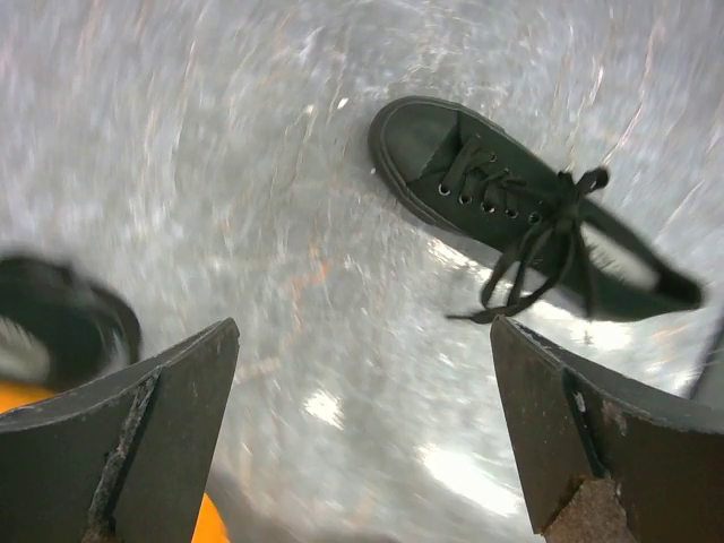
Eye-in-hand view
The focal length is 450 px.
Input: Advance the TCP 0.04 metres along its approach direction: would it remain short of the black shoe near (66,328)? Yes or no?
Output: Yes
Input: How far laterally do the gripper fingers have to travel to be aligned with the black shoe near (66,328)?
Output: 0.204 metres left
